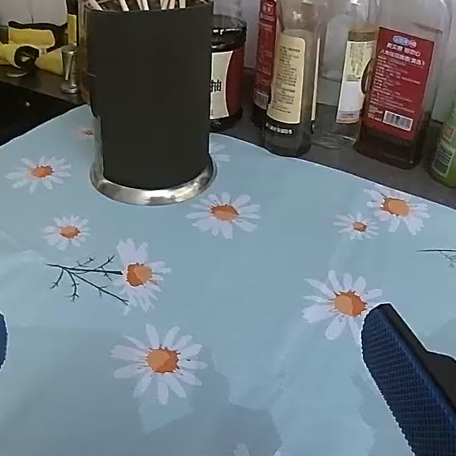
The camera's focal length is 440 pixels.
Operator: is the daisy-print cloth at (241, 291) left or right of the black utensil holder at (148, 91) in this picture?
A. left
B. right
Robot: B. right
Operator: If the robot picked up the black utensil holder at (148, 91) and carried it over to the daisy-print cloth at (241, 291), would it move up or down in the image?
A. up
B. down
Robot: B. down
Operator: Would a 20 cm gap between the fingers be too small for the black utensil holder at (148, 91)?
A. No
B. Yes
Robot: A. No
